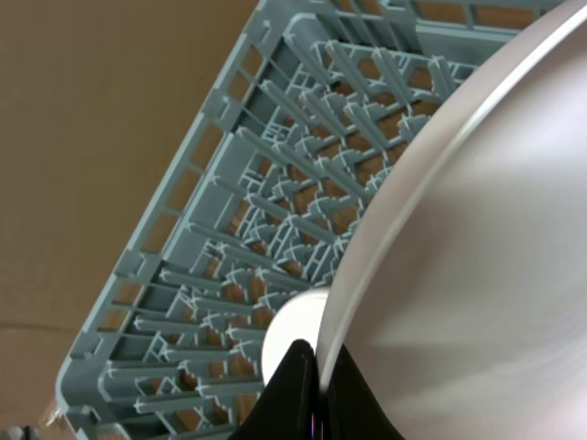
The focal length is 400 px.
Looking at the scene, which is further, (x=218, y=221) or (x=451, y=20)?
(x=218, y=221)

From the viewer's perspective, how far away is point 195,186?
446 mm

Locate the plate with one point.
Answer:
(515,220)

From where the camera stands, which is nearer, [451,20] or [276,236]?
[451,20]

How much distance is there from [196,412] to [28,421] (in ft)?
0.896

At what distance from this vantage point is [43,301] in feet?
1.560

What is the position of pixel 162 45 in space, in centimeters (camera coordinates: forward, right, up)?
(44.1, -14.2, 19.0)

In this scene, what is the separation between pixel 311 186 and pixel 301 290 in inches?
4.40

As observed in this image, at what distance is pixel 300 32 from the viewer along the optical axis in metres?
0.442

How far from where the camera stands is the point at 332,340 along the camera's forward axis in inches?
2.95

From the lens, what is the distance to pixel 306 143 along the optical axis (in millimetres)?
429

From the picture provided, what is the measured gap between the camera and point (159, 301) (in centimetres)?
46.7

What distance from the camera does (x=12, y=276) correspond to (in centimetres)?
44.1

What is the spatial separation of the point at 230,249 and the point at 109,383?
194mm

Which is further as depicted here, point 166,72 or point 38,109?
point 166,72

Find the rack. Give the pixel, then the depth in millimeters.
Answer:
(232, 208), 475 millimeters

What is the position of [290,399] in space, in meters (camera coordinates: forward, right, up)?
(0.066, 0.000, -0.030)

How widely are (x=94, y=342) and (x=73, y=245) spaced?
117 mm

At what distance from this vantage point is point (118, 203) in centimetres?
48.6
